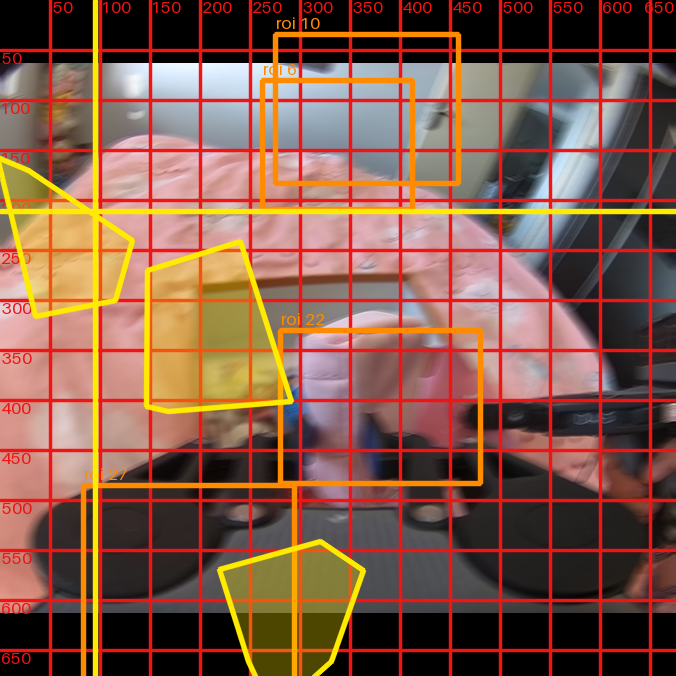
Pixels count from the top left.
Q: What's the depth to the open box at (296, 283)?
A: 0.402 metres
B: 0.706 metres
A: A
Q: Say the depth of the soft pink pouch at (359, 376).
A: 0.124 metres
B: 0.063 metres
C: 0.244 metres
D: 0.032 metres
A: A
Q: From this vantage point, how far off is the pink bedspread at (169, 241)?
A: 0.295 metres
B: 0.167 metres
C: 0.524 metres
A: C
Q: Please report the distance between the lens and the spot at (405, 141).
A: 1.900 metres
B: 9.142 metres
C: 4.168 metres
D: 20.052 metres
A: A
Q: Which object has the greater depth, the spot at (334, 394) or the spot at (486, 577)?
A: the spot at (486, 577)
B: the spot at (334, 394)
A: B
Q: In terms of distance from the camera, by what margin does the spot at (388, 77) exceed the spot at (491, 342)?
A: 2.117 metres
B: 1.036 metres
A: B
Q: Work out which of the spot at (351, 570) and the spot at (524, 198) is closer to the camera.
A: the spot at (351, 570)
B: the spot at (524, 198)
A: A
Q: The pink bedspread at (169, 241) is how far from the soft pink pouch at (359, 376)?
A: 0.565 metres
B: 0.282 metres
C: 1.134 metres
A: A
